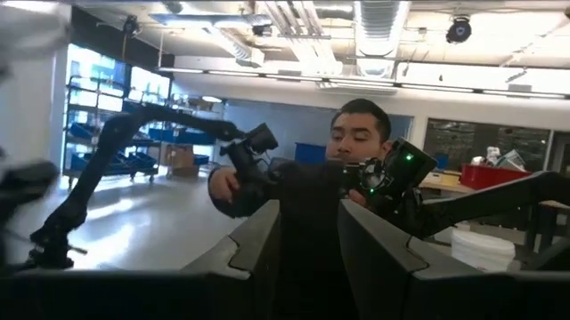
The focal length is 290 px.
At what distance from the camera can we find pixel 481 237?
229.7cm

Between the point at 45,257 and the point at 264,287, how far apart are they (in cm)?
85.3

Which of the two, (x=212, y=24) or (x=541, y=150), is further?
(x=541, y=150)

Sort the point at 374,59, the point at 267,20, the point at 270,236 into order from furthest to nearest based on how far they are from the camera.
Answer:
the point at 374,59, the point at 267,20, the point at 270,236

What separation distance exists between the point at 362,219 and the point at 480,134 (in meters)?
5.561

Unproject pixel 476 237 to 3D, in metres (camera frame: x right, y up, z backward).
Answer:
(1.522, -0.602, -2.290)

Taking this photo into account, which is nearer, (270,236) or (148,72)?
(270,236)

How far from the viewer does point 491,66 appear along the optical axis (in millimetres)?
4359

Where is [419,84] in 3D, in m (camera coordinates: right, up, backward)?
(2.106, 1.258, -4.574)

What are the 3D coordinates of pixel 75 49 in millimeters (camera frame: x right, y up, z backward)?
(-3117, 1675, -4206)

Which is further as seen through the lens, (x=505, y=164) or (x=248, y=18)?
(x=248, y=18)

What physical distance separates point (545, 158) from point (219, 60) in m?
5.667

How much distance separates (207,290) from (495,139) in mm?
5703

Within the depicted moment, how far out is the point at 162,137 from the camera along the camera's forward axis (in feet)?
16.678

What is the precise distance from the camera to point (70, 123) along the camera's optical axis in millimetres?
4111

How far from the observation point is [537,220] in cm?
266.2

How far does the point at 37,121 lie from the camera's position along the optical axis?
11.613 ft

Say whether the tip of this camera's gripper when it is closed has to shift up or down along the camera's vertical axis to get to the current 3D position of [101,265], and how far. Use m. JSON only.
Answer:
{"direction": "down", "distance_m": 0.816}

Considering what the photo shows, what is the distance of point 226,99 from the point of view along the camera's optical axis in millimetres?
5388

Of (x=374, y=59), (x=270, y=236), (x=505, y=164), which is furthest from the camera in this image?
(x=374, y=59)

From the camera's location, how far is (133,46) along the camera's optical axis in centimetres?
487.5

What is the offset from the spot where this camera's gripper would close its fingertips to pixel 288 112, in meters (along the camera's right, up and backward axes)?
(0.014, 0.937, -5.153)

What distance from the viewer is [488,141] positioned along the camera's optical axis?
4.636 m

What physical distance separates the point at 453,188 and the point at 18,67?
4.838 m

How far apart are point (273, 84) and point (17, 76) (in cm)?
352.1

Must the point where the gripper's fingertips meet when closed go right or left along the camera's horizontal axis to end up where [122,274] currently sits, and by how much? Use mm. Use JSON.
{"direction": "left", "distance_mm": 30}

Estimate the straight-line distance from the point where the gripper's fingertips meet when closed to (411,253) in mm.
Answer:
48
